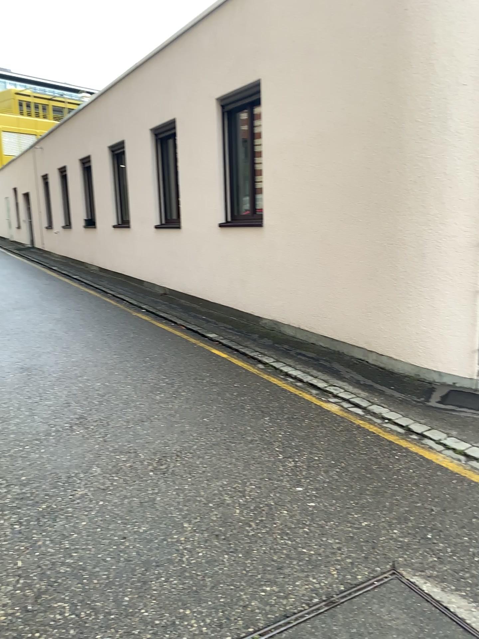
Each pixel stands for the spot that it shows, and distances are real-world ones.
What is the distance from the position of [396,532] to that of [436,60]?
373 cm

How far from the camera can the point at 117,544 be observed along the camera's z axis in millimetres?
2490

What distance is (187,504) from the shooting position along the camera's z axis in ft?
9.35

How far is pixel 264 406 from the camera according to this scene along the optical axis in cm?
431

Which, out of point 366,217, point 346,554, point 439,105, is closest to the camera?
point 346,554

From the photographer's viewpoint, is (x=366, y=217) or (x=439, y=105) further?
(x=366, y=217)

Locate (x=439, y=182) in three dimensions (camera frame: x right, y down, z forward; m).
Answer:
(1.71, -1.11, 4.51)

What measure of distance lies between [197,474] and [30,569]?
109 centimetres

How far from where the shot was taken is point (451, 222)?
4496mm

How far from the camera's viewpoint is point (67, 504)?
2.82m

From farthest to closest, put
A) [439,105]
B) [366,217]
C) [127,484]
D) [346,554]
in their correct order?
[366,217] > [439,105] > [127,484] > [346,554]

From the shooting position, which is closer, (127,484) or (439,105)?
(127,484)

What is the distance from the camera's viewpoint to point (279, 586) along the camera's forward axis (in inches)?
87.8

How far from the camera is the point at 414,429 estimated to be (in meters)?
3.90

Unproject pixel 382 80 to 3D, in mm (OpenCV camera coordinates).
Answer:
(1280, -2077, 4738)

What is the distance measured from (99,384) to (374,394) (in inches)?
94.7

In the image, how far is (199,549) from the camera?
247 centimetres

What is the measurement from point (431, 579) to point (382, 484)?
82 cm

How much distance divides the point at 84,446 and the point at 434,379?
304cm

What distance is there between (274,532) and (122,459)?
3.85 ft

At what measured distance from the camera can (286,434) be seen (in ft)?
12.4

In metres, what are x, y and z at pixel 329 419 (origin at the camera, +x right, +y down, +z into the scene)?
(0.70, 0.82, 4.09)
